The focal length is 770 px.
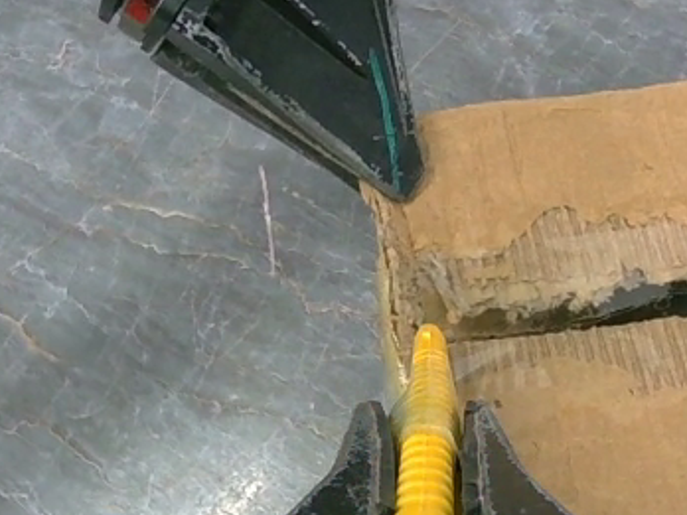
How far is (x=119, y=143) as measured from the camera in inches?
18.36

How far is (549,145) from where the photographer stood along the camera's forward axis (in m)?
0.238

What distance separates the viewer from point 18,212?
1.479 feet

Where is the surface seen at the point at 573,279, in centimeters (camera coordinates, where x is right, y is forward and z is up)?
(6.6, 21.5, -0.6)

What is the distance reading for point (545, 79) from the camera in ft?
1.524

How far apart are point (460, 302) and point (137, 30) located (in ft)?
0.382

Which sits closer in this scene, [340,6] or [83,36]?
[340,6]

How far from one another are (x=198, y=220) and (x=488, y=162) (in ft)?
0.777

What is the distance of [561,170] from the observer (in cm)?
23.3

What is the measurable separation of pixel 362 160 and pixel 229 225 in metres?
0.220

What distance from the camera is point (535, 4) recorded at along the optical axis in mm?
490

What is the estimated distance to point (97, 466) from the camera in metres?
0.383

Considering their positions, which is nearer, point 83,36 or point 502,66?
point 502,66

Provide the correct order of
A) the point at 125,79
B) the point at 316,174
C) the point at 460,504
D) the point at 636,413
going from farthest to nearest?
the point at 125,79, the point at 316,174, the point at 636,413, the point at 460,504

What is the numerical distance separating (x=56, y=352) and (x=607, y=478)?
30.8 cm

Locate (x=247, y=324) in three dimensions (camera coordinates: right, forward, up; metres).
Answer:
(-0.049, 0.410, -0.035)

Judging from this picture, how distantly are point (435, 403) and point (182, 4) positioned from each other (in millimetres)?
115

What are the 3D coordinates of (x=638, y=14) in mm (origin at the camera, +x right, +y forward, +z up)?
(186, 481, 153)

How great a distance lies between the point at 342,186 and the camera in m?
0.442

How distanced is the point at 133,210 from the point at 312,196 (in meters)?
0.099

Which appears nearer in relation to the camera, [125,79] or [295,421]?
[295,421]

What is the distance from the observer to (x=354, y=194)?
0.439 m

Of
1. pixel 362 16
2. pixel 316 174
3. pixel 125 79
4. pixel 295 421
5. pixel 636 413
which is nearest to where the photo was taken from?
pixel 636 413
